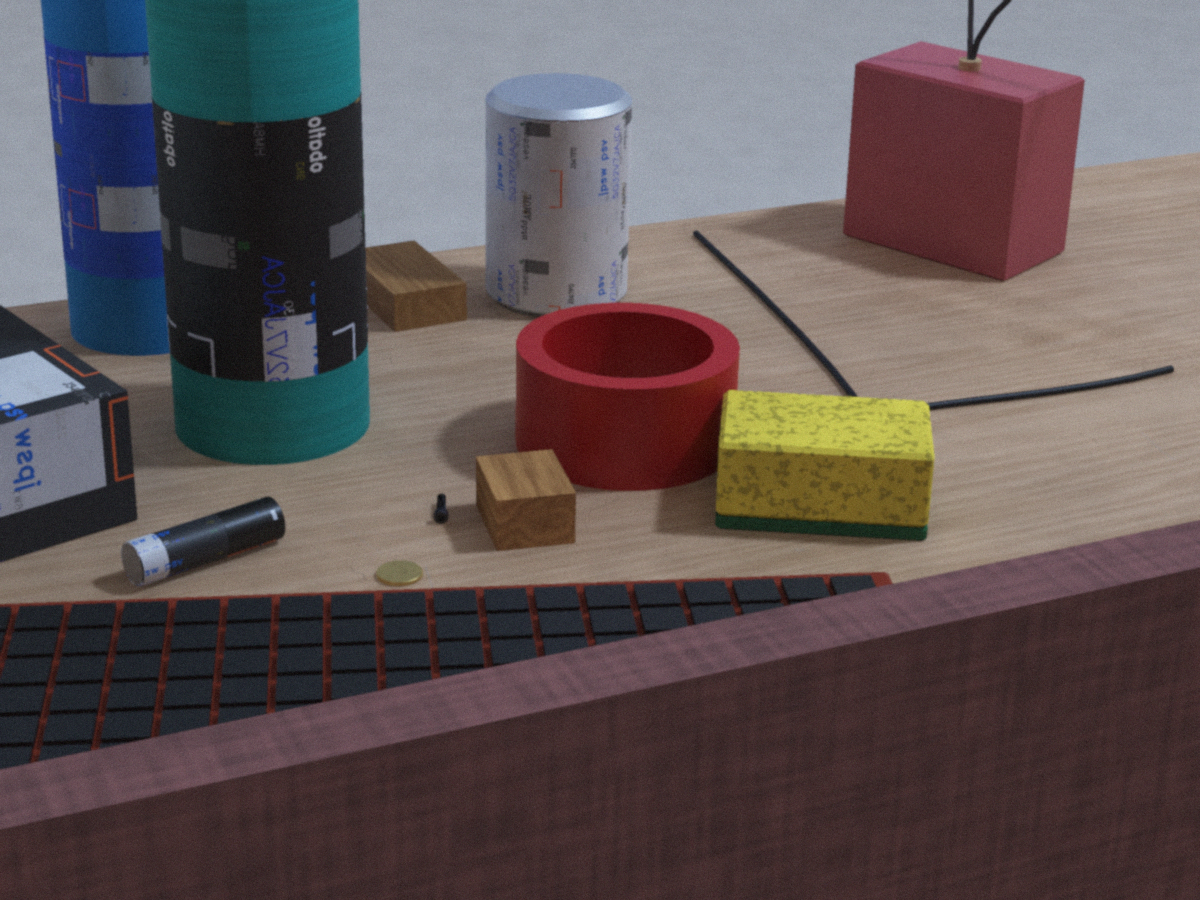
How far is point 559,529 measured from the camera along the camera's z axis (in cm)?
88.2

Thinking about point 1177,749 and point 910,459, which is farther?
point 910,459

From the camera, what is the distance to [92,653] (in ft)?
2.525

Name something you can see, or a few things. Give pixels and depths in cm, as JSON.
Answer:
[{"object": "can", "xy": [557, 192], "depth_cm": 107.4}]

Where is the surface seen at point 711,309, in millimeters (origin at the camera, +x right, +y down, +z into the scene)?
(58, -73, 1124)

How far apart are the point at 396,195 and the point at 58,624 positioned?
7.906 feet

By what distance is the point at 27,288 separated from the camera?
2792 millimetres

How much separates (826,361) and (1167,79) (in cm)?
295.2

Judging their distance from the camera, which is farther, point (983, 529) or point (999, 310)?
point (999, 310)

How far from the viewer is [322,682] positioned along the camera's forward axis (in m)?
0.754

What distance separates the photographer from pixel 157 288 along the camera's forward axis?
1.040m

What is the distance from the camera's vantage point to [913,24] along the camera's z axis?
411.7 centimetres

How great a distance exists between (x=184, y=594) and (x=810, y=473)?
25.6 centimetres

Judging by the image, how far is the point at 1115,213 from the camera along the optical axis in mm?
1275

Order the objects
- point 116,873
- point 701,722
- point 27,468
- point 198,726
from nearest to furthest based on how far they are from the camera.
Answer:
point 116,873 → point 701,722 → point 198,726 → point 27,468

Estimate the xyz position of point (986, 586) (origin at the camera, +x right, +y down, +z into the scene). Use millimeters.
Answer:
(89, 31, 499)

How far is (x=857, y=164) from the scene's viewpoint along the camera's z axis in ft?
3.957

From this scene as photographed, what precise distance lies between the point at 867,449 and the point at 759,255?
13.18 inches
